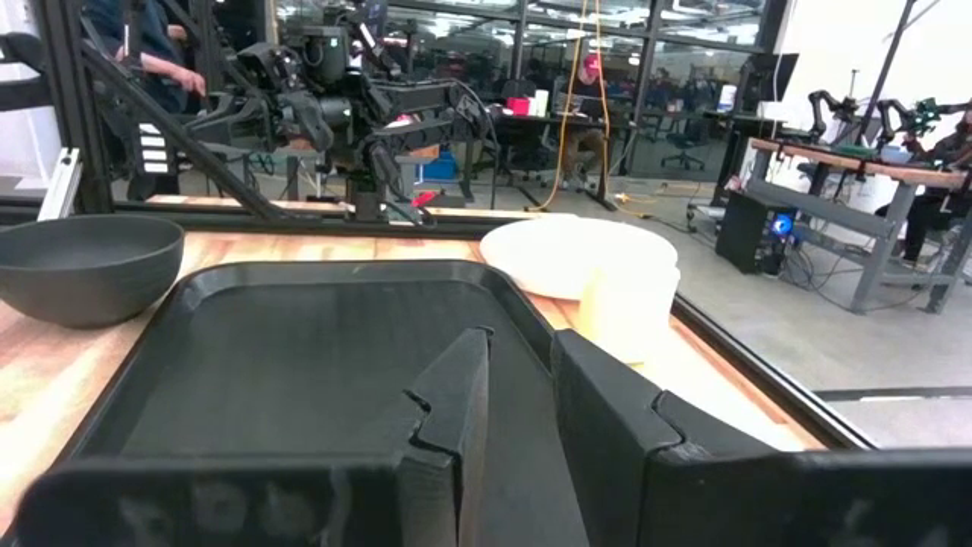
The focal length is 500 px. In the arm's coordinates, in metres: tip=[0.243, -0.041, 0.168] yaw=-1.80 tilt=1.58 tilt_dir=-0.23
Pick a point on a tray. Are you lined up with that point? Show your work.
Tray: at (289, 365)
Spot straight below the gripper: below the picture
Gap right in the picture ~ -0.161 m
Gap up in the picture ~ 0.262 m
Picture right, in the arm's axes = (cos(yaw), sin(yaw)) = (cos(-1.80), sin(-1.80)) = (-0.227, -0.974)
Picture up, in the arm's axes = (-sin(yaw), cos(yaw)) = (0.974, -0.227)
Move = gap right * picture right + gap up * picture up = -0.161 * (-0.227, -0.974) + 0.262 * (0.974, -0.227) = (0.292, 0.097) m
New position = tip + move = (0.243, -0.041) + (0.292, 0.097) = (0.535, 0.056) m
Length of the move = sqrt(0.292**2 + 0.097**2) = 0.308 m
Lined up (within 0.02 m)? 0.308 >= 0.02, so no
